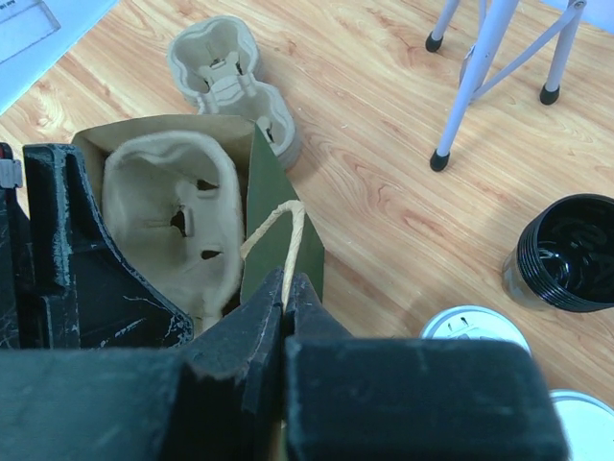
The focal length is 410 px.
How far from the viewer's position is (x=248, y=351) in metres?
0.08

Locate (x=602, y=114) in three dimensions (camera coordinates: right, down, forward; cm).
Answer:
(34.6, -13.5, 47.8)

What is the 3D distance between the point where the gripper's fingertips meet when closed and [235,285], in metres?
0.10

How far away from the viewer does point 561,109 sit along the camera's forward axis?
48.6 cm

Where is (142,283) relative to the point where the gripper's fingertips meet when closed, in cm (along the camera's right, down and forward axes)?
(-6.6, 0.6, 3.1)

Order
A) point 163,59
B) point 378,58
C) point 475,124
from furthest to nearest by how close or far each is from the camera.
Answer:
point 163,59
point 378,58
point 475,124

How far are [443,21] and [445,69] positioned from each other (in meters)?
0.06

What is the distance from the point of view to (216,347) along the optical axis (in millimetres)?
79

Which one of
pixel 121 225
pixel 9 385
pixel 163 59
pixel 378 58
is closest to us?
pixel 9 385

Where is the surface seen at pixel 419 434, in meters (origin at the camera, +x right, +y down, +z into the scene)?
(0.008, 0.015, 0.030)

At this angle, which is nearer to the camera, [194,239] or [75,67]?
[194,239]

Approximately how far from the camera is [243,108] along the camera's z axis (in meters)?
0.47

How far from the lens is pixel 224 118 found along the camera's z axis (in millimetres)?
228

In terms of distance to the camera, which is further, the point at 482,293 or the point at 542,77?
the point at 542,77

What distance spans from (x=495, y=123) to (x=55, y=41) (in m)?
0.65

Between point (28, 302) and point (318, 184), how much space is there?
0.39 metres

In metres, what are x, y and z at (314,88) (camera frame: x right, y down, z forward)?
(0.009, -0.186, 0.540)

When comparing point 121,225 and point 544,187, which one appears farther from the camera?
point 544,187

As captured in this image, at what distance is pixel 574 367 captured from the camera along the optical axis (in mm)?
406

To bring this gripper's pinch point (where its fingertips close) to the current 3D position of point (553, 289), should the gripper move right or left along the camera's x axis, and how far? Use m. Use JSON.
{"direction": "right", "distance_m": 0.195}

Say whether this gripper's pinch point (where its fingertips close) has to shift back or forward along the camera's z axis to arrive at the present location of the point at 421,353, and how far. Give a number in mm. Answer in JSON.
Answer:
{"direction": "back", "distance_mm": 115}

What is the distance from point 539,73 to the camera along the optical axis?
0.50 m

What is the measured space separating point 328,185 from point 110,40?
413mm

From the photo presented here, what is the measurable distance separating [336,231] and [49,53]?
530mm

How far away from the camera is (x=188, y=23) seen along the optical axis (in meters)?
0.60

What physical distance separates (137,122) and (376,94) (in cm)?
36.2

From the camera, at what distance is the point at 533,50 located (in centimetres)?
40.0
